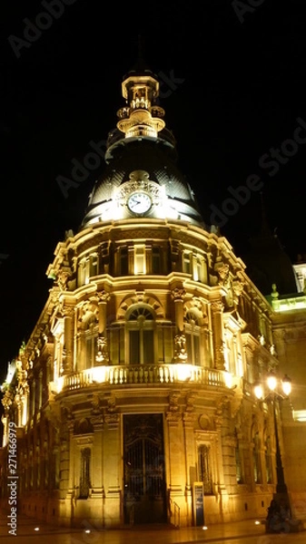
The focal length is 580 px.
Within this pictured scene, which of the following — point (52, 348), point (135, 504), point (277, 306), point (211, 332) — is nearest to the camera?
point (135, 504)

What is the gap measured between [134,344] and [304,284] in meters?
29.4

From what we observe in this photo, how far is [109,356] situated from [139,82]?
74.1ft

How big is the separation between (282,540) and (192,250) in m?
17.0

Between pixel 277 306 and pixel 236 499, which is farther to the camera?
pixel 277 306

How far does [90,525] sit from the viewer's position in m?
27.1

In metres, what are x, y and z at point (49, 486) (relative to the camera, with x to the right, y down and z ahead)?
(-6.17, 12.80, 34.31)

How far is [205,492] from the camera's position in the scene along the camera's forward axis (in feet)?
94.8

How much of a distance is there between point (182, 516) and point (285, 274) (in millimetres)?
32598

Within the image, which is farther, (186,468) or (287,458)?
(287,458)

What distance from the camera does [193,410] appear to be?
94.9 ft

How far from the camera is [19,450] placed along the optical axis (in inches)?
1903

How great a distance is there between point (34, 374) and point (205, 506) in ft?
72.2

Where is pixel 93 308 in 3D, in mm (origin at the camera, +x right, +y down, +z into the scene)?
(-3186, 1985, 31062)

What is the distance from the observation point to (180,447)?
28047mm

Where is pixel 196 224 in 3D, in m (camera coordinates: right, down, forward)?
(2.59, -2.83, 34.19)

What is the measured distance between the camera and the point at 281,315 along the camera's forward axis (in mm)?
49219

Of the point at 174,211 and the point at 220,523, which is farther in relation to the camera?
the point at 174,211

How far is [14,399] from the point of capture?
62406mm

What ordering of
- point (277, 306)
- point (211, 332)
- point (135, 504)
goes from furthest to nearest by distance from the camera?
point (277, 306), point (211, 332), point (135, 504)

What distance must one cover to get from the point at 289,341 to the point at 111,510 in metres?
25.6

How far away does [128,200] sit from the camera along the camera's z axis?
109 ft

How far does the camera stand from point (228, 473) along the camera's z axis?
30422 mm
